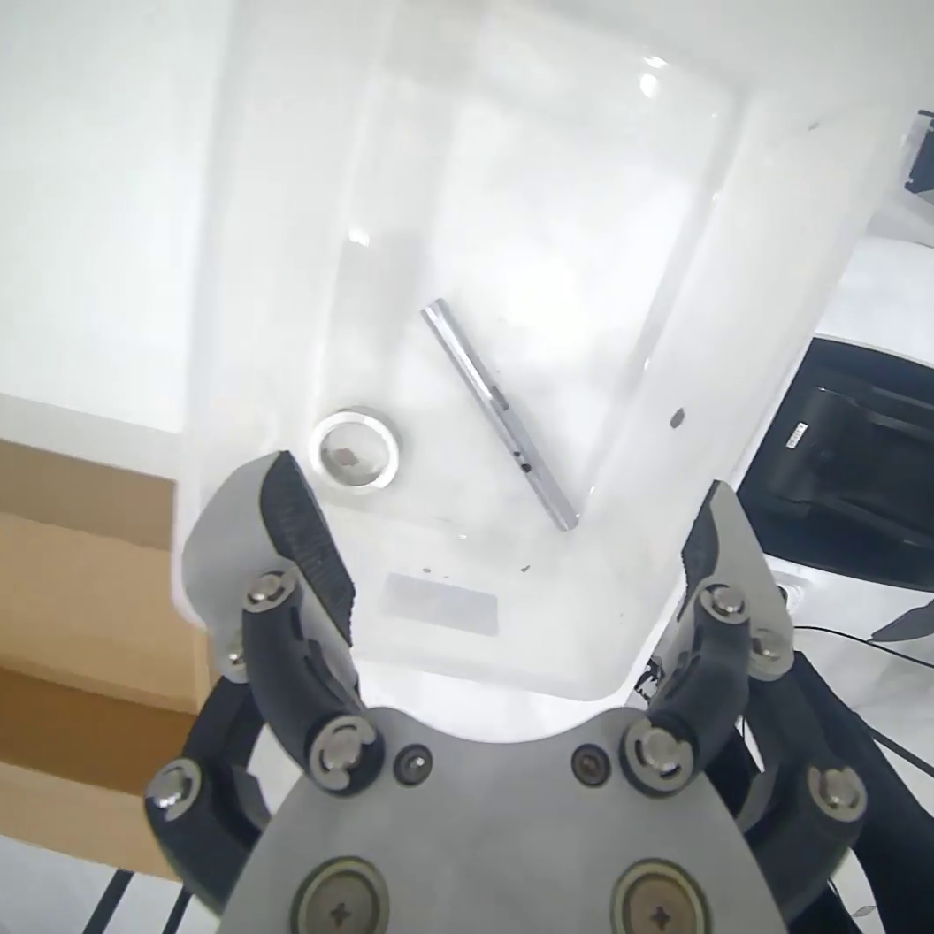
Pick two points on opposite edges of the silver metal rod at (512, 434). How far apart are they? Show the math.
True span ≈ 15.4 cm
Edges: (431, 303), (570, 528)
Span in pixels = sqrt((570 - 431)^2 + (528 - 303)^2) = 264 px
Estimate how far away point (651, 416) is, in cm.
24.4
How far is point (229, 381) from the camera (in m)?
0.217
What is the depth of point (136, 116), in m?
0.178
